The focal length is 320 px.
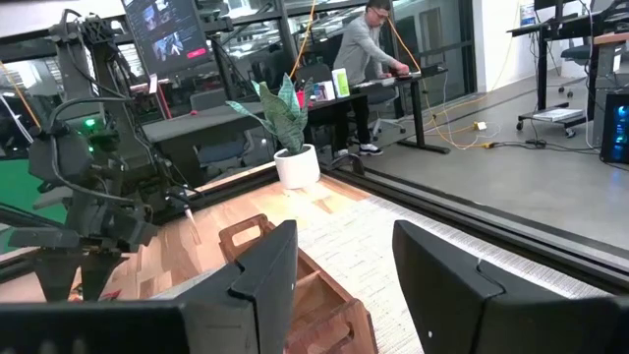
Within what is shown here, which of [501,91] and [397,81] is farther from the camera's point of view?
[501,91]

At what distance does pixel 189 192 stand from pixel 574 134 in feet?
10.718

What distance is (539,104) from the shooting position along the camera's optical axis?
315.9 cm

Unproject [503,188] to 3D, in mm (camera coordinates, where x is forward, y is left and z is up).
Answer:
(2211, -1275, -70)

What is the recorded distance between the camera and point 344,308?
24.7 centimetres

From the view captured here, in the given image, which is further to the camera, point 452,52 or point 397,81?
point 452,52

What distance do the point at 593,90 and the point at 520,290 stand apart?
3048mm

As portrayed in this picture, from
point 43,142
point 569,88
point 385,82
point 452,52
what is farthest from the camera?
point 452,52

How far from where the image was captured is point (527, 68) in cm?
453.2

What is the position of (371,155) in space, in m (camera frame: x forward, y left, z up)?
(3.466, -0.559, 0.241)

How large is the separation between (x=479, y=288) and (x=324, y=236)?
43.5 cm

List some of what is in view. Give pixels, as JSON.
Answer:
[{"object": "person", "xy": [366, 44]}]

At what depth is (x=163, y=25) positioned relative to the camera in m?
1.107

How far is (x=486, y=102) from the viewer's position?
422.7 cm

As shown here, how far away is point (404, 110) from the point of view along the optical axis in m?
4.363

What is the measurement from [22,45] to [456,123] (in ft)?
14.417

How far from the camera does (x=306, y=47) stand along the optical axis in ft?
12.015

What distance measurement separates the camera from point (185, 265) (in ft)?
1.657
